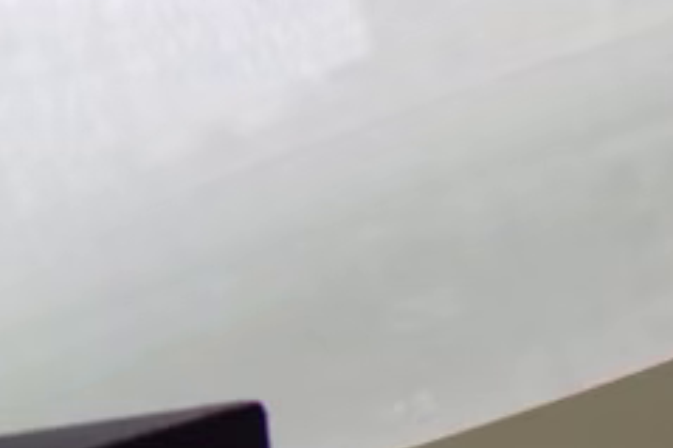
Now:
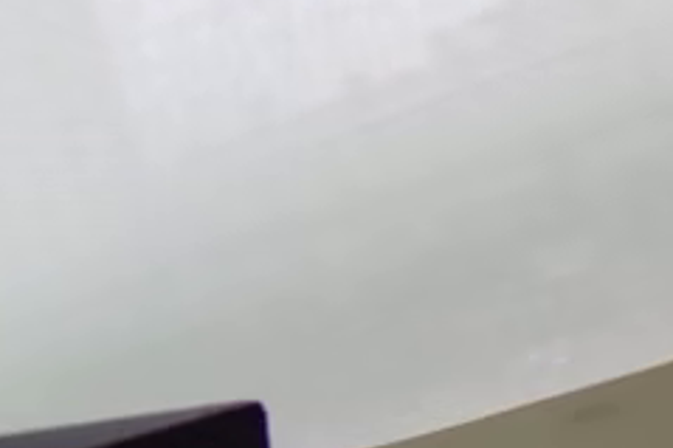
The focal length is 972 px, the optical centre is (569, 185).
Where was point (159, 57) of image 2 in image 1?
[6, 118]
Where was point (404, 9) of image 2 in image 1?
[243, 71]
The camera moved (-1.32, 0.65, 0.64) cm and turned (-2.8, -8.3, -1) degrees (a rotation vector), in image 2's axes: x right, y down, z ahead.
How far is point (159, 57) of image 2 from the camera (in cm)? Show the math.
Same point in image 1: (6, 118)
Lens distortion: too large to triangulate
Depth ≈ 58.1 cm
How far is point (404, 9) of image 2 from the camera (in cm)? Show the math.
Same point in image 1: (243, 71)
Lens distortion: too large to triangulate
Depth ≈ 57.2 cm
